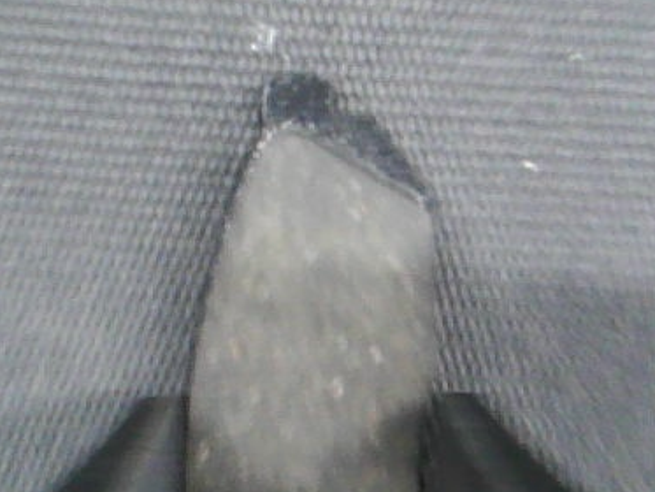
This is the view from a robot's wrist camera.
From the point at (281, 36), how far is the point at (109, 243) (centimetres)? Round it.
4 cm.
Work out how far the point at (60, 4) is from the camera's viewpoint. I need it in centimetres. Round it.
12 cm.
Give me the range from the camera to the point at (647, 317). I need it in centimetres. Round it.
13 cm.
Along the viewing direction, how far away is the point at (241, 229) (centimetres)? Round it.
11 cm.
